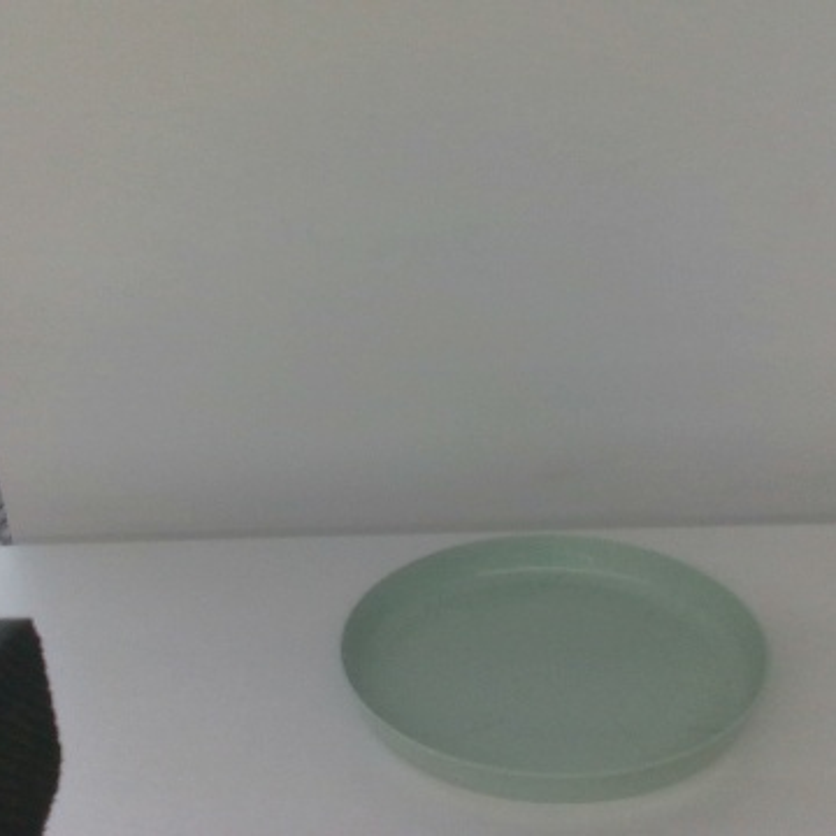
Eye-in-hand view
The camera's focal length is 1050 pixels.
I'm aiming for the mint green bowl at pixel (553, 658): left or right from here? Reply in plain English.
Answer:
Relative to the end effector, the mint green bowl at pixel (553, 658) falls on the right.
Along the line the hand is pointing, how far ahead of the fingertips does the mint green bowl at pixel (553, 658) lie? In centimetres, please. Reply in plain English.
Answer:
Projected onto the approach axis, the distance from the fingertips to the mint green bowl at pixel (553, 658) comes to 30.9 centimetres.
